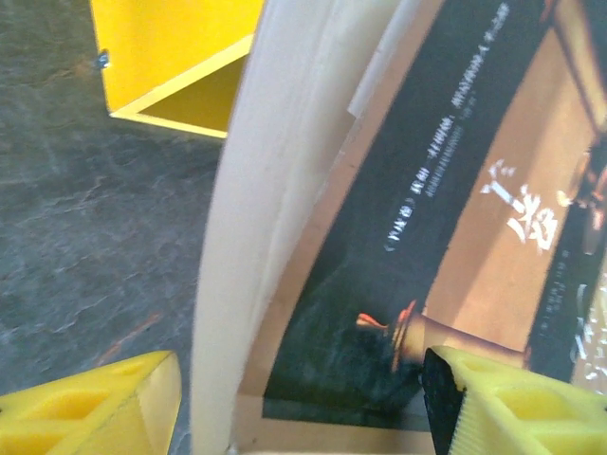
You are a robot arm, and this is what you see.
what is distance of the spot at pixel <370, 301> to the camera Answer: The spot at pixel <370, 301> lies at roughly 8.1cm from the camera.
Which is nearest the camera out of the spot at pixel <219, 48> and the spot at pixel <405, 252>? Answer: Comparing how far the spot at pixel <219, 48> and the spot at pixel <405, 252> are from the camera, the nearer is the spot at pixel <405, 252>.
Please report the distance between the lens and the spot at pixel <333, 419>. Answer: From where the picture was taken, the spot at pixel <333, 419> is about 8.2cm away.
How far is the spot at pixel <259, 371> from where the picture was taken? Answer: From the viewpoint of this photo, the spot at pixel <259, 371> is 7.2cm away.
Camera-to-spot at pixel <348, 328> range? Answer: Measured from the camera, the spot at pixel <348, 328> is 8.0cm away.
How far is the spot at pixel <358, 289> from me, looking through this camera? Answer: The distance from the camera to the spot at pixel <358, 289> is 7.9cm.
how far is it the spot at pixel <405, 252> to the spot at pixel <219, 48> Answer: The spot at pixel <219, 48> lies at a distance from the spot at pixel <405, 252> of about 16.2cm.
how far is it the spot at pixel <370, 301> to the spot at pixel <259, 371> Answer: As the crow flies, the spot at pixel <370, 301> to the spot at pixel <259, 371> is 2.8cm.
